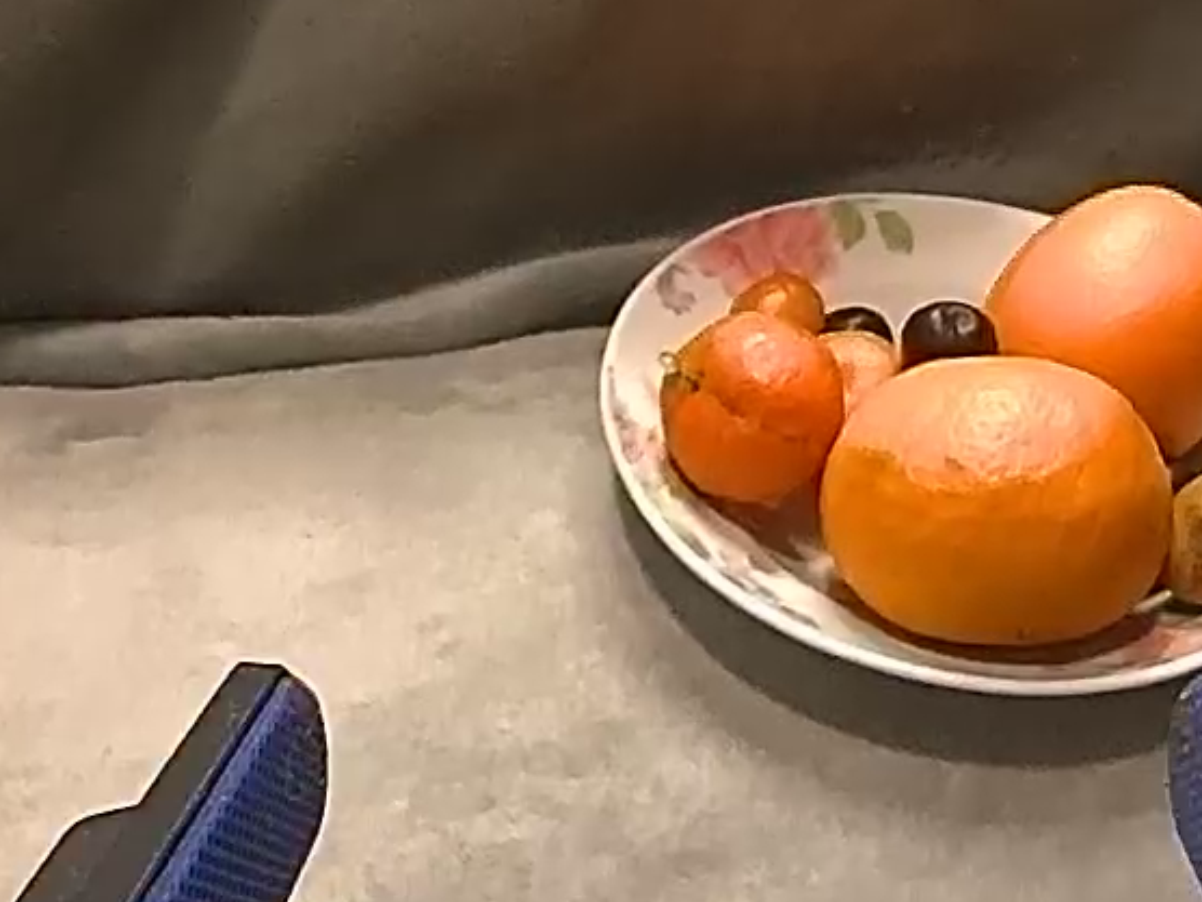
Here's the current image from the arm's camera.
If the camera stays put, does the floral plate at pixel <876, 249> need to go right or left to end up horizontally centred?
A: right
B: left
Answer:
B
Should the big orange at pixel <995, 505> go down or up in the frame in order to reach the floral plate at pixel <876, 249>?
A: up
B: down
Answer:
A
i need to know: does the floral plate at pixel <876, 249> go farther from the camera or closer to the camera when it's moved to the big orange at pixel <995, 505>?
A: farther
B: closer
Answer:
B
